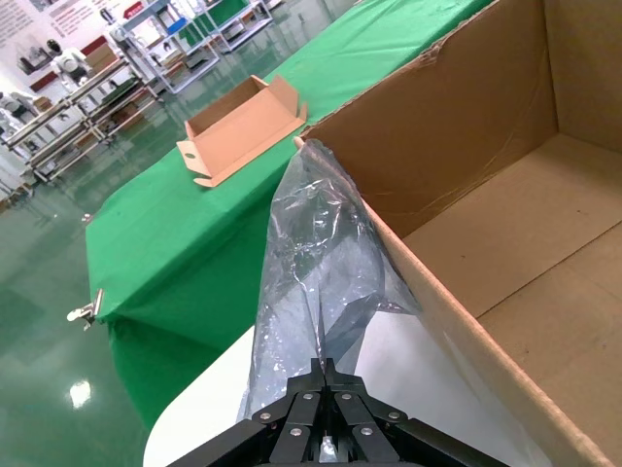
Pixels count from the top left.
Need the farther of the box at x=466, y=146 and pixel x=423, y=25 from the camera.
Pixel x=423, y=25
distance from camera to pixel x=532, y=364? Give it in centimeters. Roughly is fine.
Roughly 26 centimeters
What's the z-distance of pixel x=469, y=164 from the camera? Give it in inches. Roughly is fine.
Roughly 15 inches
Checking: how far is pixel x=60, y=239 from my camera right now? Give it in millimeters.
Roughly 3987 millimeters
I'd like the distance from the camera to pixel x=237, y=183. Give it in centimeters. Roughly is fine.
Roughly 75 centimeters
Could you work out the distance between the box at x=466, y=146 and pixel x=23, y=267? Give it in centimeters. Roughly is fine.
Roughly 479 centimeters
